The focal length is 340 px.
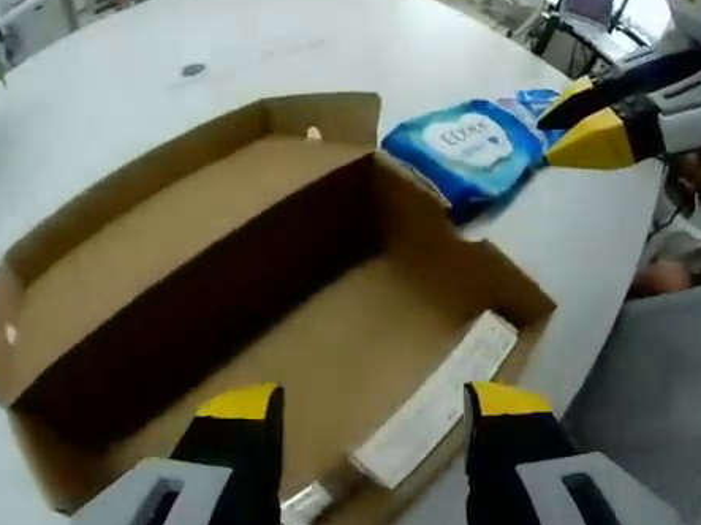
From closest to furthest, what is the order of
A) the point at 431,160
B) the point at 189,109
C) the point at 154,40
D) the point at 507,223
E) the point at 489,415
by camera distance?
the point at 489,415, the point at 431,160, the point at 507,223, the point at 189,109, the point at 154,40

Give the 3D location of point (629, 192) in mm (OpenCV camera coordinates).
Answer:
(432, -102, 378)

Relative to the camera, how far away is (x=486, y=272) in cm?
19.8

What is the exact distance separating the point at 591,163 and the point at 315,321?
203 millimetres

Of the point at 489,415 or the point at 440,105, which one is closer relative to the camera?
the point at 489,415

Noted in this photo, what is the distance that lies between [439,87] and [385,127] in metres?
0.146

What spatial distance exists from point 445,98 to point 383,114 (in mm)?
110

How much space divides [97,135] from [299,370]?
38.1 cm

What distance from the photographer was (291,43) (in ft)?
1.466

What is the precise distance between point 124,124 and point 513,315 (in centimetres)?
46.2

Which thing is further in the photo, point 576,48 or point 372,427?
point 576,48

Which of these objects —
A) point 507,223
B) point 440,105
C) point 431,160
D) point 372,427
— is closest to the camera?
point 372,427

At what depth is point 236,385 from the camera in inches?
8.19

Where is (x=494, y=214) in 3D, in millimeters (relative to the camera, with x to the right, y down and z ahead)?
(145, -48, 313)

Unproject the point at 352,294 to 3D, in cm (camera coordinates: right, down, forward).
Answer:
(0.1, 2.4, 25.1)

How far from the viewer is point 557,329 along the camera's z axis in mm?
257

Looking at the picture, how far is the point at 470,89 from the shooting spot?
43.4 centimetres

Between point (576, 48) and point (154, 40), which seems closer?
point (154, 40)

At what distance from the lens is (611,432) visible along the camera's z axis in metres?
0.189

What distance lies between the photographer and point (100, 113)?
333 mm

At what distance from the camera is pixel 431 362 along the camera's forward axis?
0.230 m

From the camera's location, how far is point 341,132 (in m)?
0.235

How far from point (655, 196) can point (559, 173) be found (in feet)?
0.837
